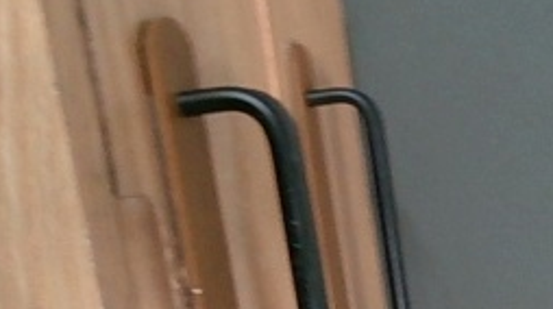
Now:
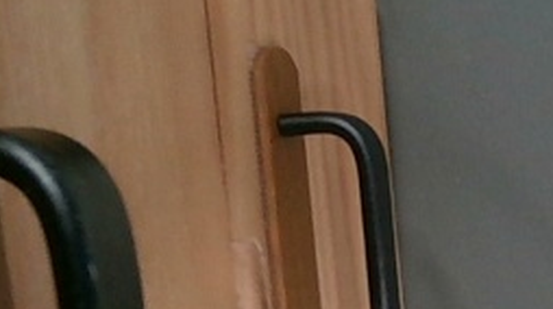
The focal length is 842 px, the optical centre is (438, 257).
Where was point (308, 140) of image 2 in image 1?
[322, 110]
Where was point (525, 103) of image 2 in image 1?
[462, 79]
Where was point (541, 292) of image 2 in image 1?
[483, 222]
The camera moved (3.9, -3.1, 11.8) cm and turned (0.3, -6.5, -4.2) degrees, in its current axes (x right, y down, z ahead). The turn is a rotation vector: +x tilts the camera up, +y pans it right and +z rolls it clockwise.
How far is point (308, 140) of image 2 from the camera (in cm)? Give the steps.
Match in image 1: (322, 110)
Lens distortion: small
With the camera's turn undone = (322, 110) rotated by (-0.3, 6.5, 4.2) degrees = (429, 111)
Shift in x = 429 − 308 = 121 px
Pixels from centre = 429 − 438 = -9 px
Depth = (focal length × move right − pixels from centre × move ahead) / shift = (842 × 3.9 − (-9) × 11.8) / 121 = (3283.8 − (-106.2)) / 121 = 3390 / 121 = 28.0 cm
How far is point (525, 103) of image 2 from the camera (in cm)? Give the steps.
Match in image 1: (462, 79)
Lens distortion: small
With the camera's turn undone = (462, 79) rotated by (-0.3, 6.5, 4.2) degrees = (571, 88)
Shift in x = 571 − 525 = 46 px
Pixels from centre = 571 − 438 = 133 px
Depth = (focal length × move right − pixels from centre × move ahead) / shift = (842 × 3.9 − 133 × 11.8) / 46 = (3283.8 − 1569.4) / 46 = 1714.4 / 46 = 37.3 cm
